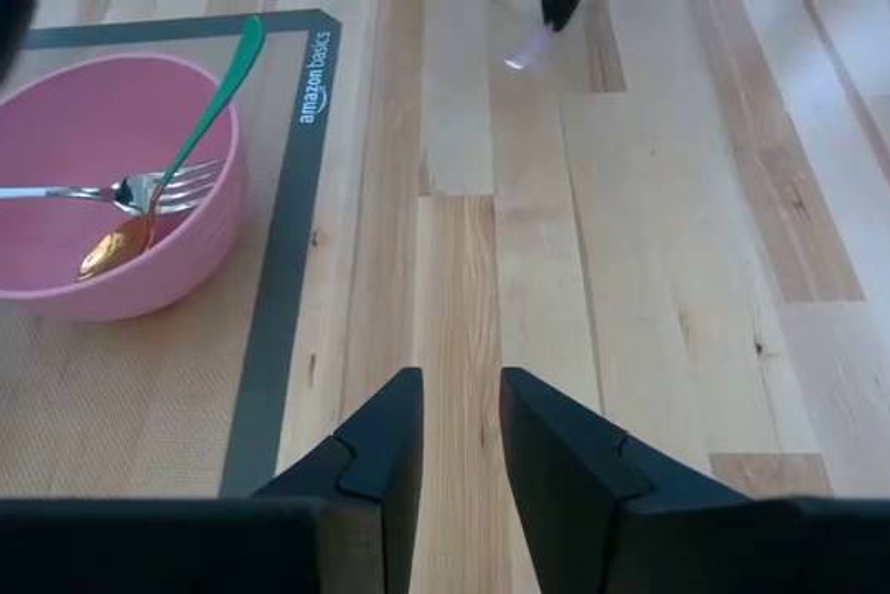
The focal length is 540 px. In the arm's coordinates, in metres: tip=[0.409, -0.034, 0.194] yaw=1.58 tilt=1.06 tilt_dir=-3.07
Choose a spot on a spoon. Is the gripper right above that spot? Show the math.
Spoon: pixel (223, 96)
Where the gripper would land: (482, 578)
Offset right in the picture ≈ -0.107 m
Offset up in the picture ≈ 0.190 m
Picture right, in the arm's axes = (cos(yaw), sin(yaw)) = (cos(1.58), sin(1.58)) = (-0.009, 1.000)
Picture up, in the arm's axes = (-sin(yaw), cos(yaw)) = (-1.000, -0.009)
Move = offset right × picture right + offset up × picture up = -0.107 × (-0.009, 1.000) + 0.190 × (-1.000, -0.009) = (-0.189, -0.109) m
New position = tip + move = (0.409, -0.034) + (-0.189, -0.109) = (0.220, -0.143) m
Distance to move = √((-0.189)² + (-0.109)²) = 0.218 m
Lined up (within 0.02 m)? 0.218 ≥ 0.02, so no
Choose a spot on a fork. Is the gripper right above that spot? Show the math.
Fork: pixel (81, 195)
Where the gripper would land: (482, 578)
Offset right in the picture ≈ -0.200 m
Offset up in the picture ≈ 0.176 m
Picture right, in the arm's axes = (cos(yaw), sin(yaw)) = (cos(1.58), sin(1.58)) = (-0.009, 1.000)
Picture up, in the arm's axes = (-sin(yaw), cos(yaw)) = (-1.000, -0.009)
Move = offset right × picture right + offset up × picture up = -0.200 × (-0.009, 1.000) + 0.176 × (-1.000, -0.009) = (-0.174, -0.202) m
New position = tip + move = (0.409, -0.034) + (-0.174, -0.202) = (0.235, -0.236) m
Distance to move = √((-0.174)² + (-0.202)²) = 0.267 m
Lined up (within 0.02 m)? 0.267 ≥ 0.02, so no
